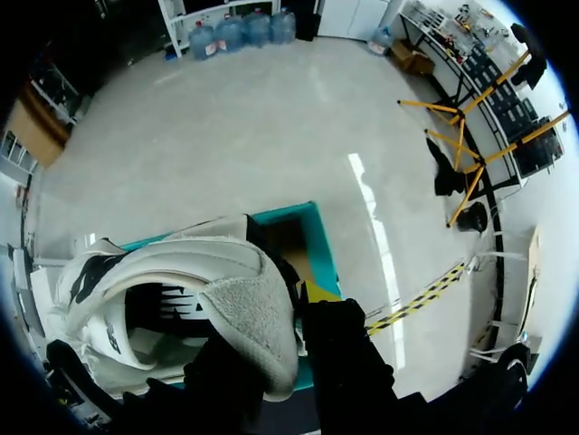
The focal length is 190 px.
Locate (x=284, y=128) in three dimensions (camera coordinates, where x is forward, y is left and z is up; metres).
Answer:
(1.297, 0.048, 0.620)

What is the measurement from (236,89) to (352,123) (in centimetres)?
101.4

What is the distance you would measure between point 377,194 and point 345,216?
1.022 feet

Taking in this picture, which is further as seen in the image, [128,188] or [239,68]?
[239,68]

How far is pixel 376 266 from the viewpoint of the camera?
118.4 centimetres

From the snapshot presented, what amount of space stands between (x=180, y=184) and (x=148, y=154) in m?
0.467

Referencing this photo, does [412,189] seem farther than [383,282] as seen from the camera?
Yes

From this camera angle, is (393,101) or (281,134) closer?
(281,134)

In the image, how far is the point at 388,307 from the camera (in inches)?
44.90

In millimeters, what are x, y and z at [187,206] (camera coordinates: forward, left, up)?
(1149, 689, 51)

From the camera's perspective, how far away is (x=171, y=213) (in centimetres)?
113.0

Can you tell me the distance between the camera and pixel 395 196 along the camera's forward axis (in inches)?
50.59

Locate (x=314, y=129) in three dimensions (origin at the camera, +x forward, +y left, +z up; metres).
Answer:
(1.315, -0.172, 0.624)

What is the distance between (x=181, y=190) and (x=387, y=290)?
1.603m

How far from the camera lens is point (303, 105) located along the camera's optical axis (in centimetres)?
135.0

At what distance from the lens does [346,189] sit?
4.119 ft

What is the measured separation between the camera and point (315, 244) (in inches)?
9.89

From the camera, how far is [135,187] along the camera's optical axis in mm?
1130

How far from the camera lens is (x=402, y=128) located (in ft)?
4.625

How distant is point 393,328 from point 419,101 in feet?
7.505

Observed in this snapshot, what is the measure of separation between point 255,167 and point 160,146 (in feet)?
2.745
